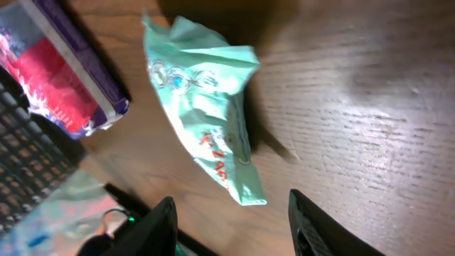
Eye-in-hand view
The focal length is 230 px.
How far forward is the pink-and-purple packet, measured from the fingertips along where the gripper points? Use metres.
about 0.126 m
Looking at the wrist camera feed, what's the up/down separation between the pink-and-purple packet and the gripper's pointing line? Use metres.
0.043 m up
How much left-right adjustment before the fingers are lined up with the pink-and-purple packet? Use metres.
0.149 m to the left
